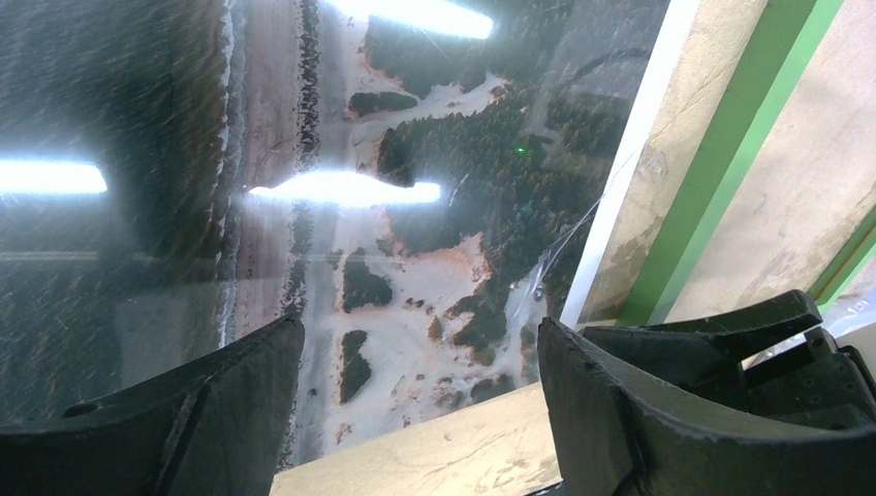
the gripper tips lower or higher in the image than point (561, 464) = higher
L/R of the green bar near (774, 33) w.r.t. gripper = right
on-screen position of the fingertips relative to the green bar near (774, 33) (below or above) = below
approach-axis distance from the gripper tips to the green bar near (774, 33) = 12.3 centimeters
